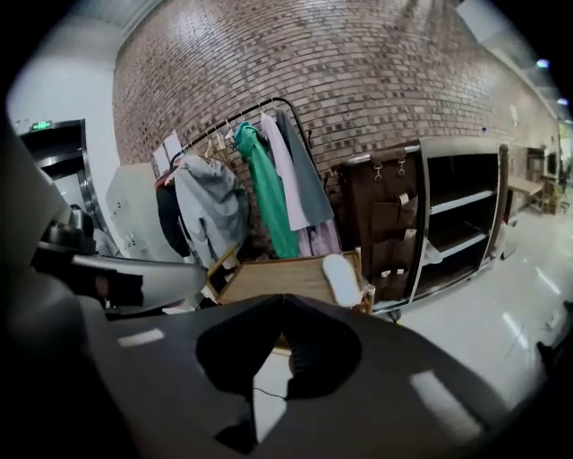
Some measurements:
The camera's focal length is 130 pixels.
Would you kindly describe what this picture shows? A wide-angle view from a gripper shows clothes hanging on a rack in front of a brick wall, with a dark open shelving unit beside it and a shiny pale floor stretching off to the right.
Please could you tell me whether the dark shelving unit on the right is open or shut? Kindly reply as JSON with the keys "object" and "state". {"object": "shelving unit", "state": "open"}
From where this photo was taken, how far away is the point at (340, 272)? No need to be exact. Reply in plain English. Around 482 mm.
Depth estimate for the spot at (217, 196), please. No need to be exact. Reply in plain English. 869 mm.
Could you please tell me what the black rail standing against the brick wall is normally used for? Hanging up clothes
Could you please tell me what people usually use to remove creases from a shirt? An iron
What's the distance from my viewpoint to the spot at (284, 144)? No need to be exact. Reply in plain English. Somewhere near 518 mm.
